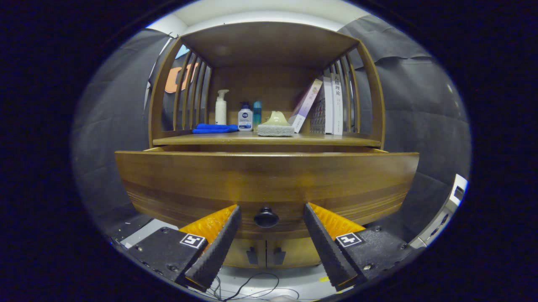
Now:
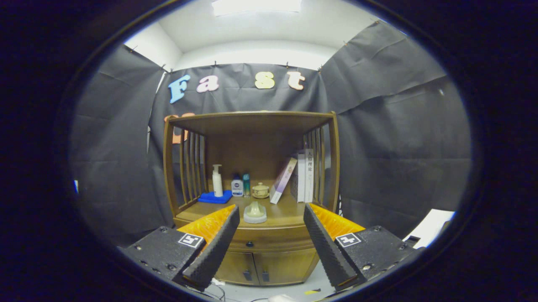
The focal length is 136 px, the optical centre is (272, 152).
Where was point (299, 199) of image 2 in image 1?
[327, 130]
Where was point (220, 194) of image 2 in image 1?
[223, 123]
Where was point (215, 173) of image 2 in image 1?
[219, 99]
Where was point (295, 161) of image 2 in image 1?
[320, 82]
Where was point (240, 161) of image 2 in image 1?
[251, 91]
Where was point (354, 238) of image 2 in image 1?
on the gripper
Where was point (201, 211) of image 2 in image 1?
[193, 136]
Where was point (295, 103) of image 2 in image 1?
hidden
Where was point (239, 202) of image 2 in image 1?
[247, 133]
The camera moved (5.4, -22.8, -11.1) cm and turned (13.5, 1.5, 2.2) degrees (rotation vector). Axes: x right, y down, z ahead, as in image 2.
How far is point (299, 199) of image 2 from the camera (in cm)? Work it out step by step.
Same point in image 1: (327, 130)
Lens distortion: too large to triangulate
Depth by eye ≈ 54.8 cm
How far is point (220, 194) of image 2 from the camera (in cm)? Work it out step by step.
Same point in image 1: (223, 123)
Lens distortion: too large to triangulate
Depth by eye ≈ 60.2 cm
